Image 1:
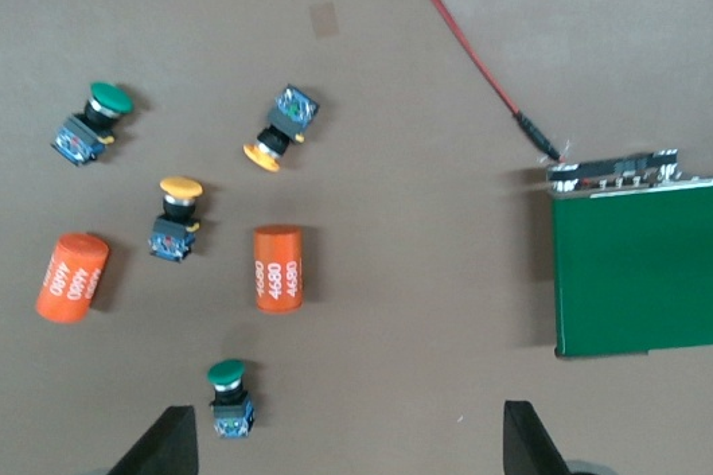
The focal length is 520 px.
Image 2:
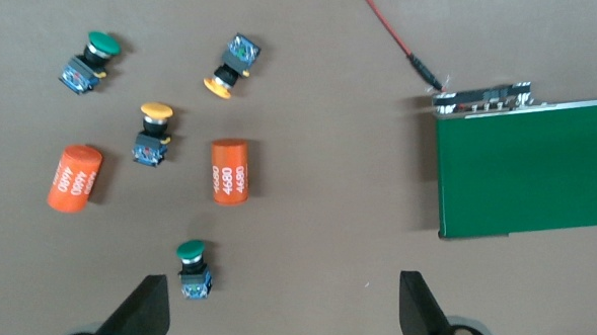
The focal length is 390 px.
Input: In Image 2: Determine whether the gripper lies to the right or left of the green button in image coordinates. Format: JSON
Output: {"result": "right"}
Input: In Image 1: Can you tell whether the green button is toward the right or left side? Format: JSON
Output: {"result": "left"}
